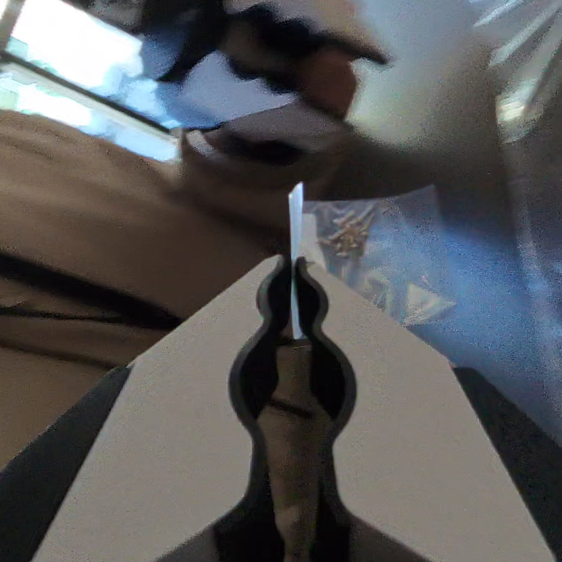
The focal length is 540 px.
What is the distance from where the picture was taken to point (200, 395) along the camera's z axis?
89 mm

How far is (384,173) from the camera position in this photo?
0.333 meters

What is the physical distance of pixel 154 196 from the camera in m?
0.385

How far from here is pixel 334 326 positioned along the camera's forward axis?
0.347 ft

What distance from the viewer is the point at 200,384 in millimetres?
91
